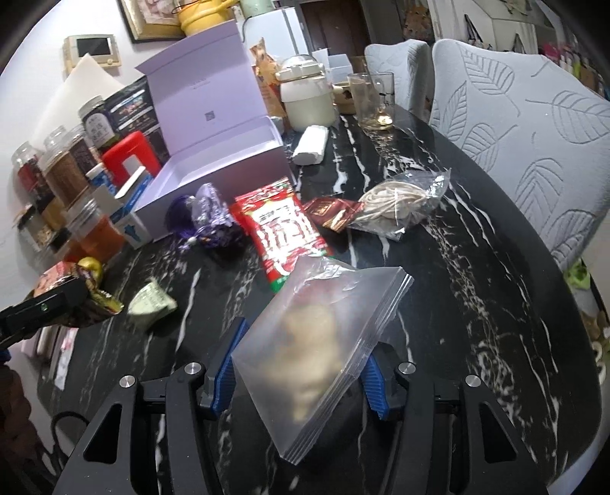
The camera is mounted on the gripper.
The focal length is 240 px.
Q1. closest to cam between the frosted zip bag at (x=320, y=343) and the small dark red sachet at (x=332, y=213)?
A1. That's the frosted zip bag.

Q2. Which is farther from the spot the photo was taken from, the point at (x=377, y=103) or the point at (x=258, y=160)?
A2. The more distant is the point at (x=377, y=103).

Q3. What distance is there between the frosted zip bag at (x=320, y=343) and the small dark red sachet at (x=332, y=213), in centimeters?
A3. Roughly 13.7 centimetres in a straight line.

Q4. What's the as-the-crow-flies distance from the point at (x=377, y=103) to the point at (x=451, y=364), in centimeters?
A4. Roughly 40.0 centimetres in a straight line.

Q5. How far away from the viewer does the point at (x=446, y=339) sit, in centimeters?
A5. Its depth is about 12.7 centimetres.

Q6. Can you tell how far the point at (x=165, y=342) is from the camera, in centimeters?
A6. The camera is 17.9 centimetres from the point at (x=165, y=342).

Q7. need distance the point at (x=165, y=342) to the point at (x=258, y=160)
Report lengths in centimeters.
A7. Straight line: 22.0 centimetres.

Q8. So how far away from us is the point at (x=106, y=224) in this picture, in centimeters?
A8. Approximately 26.8 centimetres.

